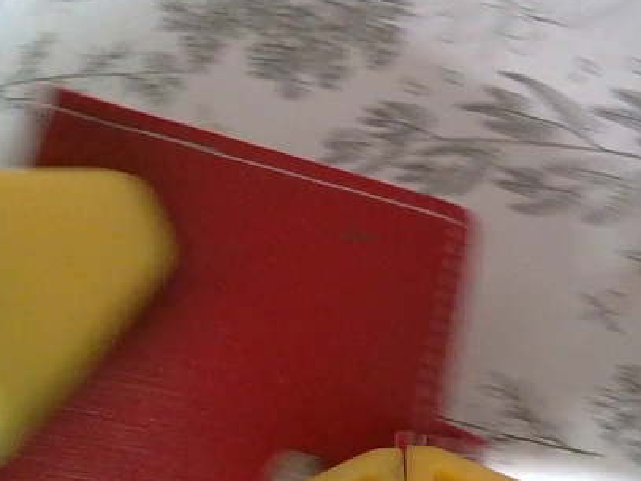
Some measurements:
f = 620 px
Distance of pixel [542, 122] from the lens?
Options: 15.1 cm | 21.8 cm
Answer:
15.1 cm
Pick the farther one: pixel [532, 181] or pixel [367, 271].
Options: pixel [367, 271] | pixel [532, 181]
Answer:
pixel [532, 181]
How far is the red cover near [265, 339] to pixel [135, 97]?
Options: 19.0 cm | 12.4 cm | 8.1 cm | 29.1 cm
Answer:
12.4 cm
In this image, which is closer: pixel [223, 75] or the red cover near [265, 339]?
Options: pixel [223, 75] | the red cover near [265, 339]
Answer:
the red cover near [265, 339]
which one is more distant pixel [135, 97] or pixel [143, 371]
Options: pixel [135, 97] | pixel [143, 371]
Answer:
pixel [135, 97]
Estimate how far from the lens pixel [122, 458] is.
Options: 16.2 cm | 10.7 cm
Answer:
10.7 cm
